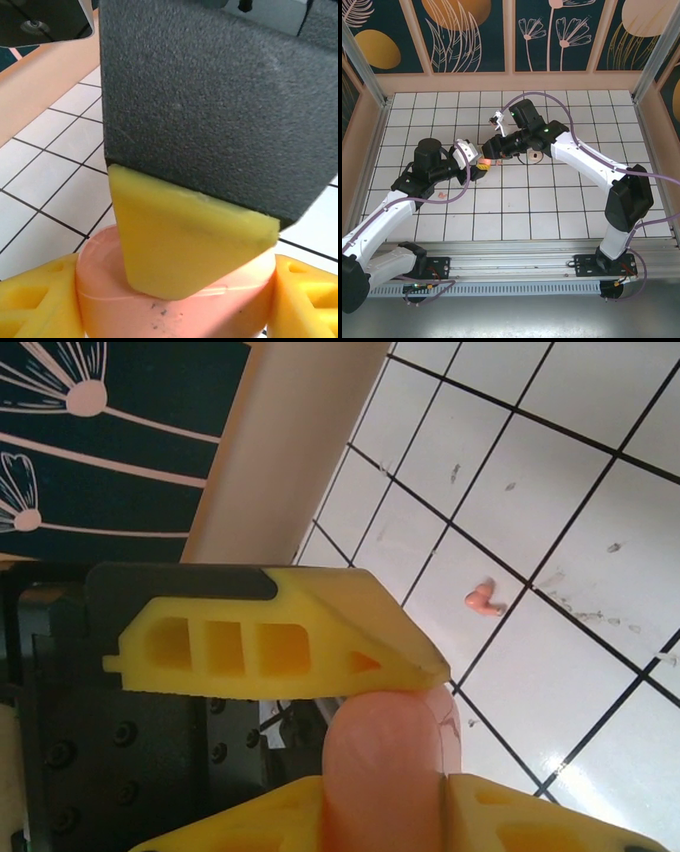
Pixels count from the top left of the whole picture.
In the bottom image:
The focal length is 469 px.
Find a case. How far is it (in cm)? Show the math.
Location: (378, 813)
Endpoints: (325, 796), (443, 796)
Apparent span = 443 − 325 = 118 px
True span ≈ 2.1 cm
Depth = focal length × true span ÷ apparent span = 469 × 2.1 ÷ 118 = 8.3 cm
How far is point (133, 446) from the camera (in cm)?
50.7
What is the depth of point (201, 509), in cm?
58.3
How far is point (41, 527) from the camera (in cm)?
51.1
